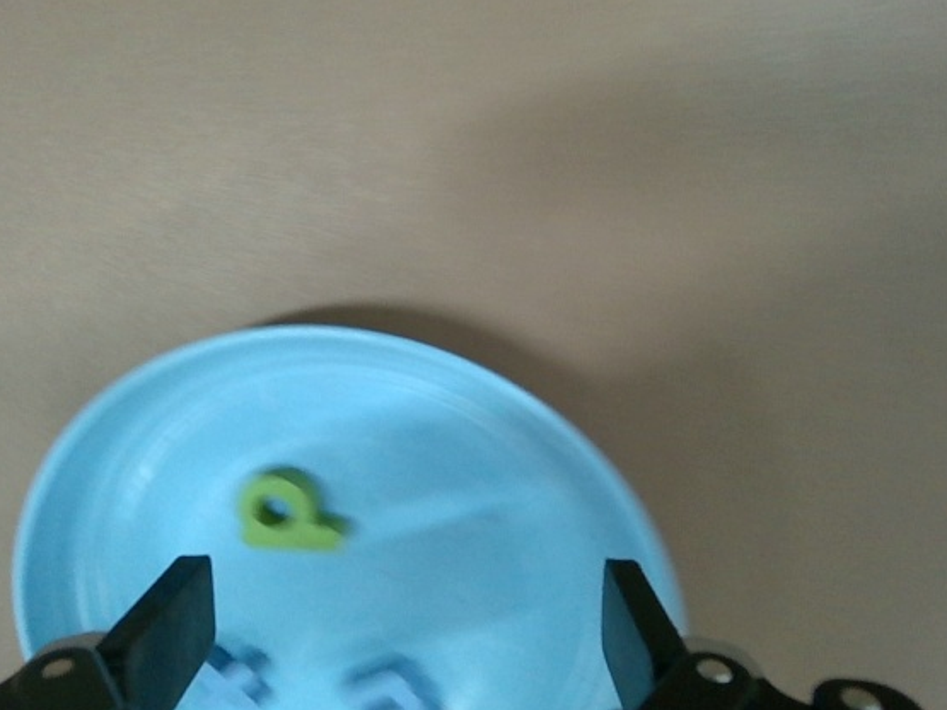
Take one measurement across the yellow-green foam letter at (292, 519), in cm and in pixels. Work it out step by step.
Actual size ≈ 2.4 cm
Endpoints: (292, 470), (292, 548)
Apparent size = 548 − 470 = 78 px
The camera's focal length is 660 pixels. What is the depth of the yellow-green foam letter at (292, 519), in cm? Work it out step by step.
Distance = focal length × actual size ÷ apparent size = 660 × 2.4 ÷ 78 = 20.3 cm
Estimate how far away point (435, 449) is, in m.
0.198
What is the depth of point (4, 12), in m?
0.185
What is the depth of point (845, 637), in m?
0.205
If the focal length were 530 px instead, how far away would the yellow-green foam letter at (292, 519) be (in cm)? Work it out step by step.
Distance = focal length × actual size ÷ apparent size = 530 × 2.4 ÷ 78 = 16.3 cm
